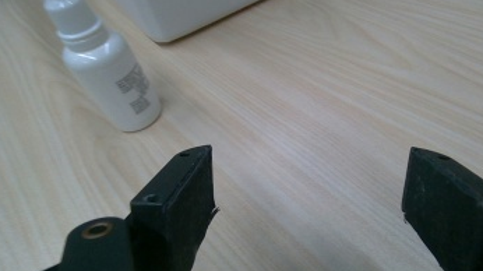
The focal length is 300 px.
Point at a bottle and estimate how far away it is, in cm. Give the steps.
Position in the image: (105, 70)
Opposite edges: (68, 69), (115, 32)
Size in pixels = sqrt((115 - 68)^2 + (69 - 32)^2) = 60 px
Real size ≈ 2.9 cm
Depth = focal length * real size / size in pixels = 300 * 2.9 / 60 = 14.5 cm
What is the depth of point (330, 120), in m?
0.17
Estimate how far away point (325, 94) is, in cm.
18.7
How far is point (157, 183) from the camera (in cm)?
7.4
